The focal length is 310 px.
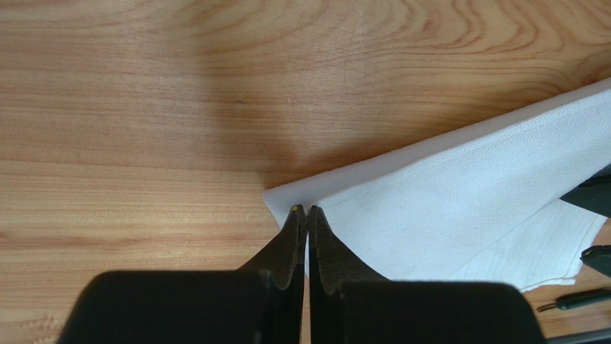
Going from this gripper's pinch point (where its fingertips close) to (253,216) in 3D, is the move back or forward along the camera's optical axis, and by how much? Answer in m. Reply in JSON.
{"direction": "forward", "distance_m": 0.020}

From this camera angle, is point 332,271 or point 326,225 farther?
point 326,225

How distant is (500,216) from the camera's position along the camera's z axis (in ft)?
0.678

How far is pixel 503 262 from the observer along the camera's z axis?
26.9cm

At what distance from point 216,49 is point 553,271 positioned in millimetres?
358

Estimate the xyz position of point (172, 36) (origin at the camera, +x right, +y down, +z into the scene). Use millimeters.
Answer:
(-48, -48, 106)

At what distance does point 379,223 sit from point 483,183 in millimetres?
66

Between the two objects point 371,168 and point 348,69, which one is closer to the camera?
point 348,69

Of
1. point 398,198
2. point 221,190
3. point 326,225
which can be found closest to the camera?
point 326,225

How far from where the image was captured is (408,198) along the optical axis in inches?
6.95

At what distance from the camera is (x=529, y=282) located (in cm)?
30.3

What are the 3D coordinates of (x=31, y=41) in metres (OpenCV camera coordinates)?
(-0.089, -0.043, 0.099)

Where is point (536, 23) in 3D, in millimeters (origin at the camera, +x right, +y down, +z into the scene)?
(99, -66, 134)

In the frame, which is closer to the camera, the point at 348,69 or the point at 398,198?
the point at 348,69

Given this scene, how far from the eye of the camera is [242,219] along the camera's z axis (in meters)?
0.169

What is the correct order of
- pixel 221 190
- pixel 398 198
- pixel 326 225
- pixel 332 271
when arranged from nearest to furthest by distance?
pixel 332 271, pixel 326 225, pixel 221 190, pixel 398 198

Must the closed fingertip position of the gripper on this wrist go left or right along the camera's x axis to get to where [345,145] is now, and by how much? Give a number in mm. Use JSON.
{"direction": "right", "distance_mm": 18}

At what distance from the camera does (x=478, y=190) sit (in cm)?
18.5

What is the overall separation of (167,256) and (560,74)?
0.753ft

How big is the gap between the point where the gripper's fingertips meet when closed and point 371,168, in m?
0.040

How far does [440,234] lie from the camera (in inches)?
8.23

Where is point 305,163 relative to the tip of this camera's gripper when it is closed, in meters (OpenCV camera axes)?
(-0.001, -0.024, 0.005)

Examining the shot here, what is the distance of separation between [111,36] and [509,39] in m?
0.159

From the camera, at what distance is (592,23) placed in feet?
0.460

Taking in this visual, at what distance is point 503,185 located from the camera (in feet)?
0.611

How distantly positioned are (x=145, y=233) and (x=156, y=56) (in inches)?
3.67

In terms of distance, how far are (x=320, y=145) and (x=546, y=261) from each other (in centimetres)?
27.0
